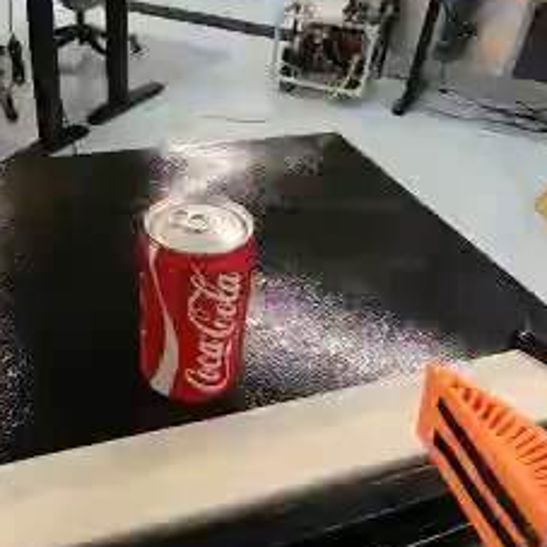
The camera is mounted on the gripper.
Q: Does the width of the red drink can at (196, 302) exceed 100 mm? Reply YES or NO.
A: NO
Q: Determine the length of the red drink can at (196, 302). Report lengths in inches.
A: 4.4 in
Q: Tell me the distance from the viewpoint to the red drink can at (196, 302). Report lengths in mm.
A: 280 mm
